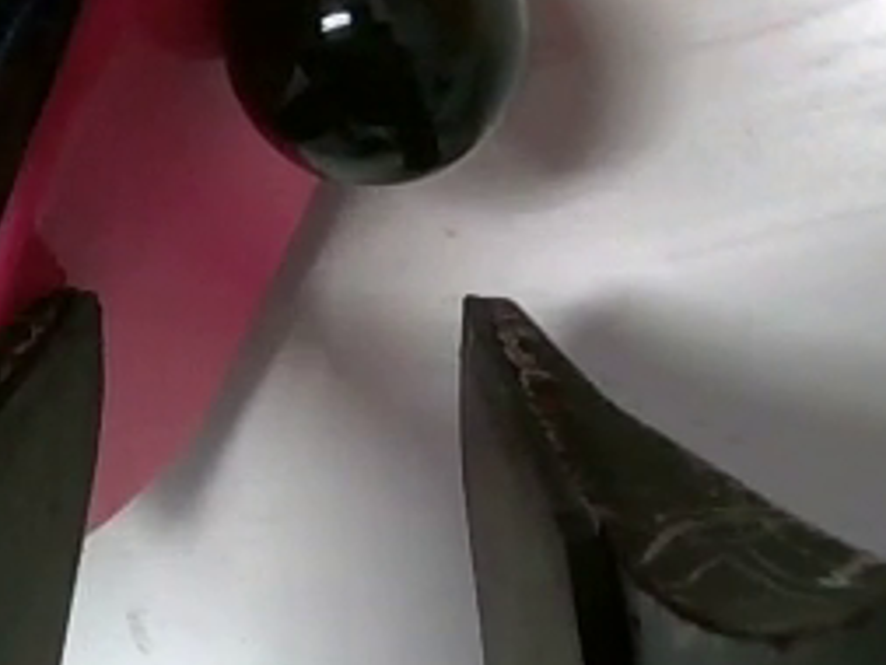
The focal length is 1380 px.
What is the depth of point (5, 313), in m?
0.139
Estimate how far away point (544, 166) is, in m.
0.165
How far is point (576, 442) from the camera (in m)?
0.099
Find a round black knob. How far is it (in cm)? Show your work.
Position in the image: (376, 29)
Edges: (222, 31), (523, 31)
Size in the image = 523 - 222 = 301 px
Actual size ≈ 2.8 cm
Depth = focal length × actual size / size in the image = 1380 × 2.8 / 301 = 12.8 cm
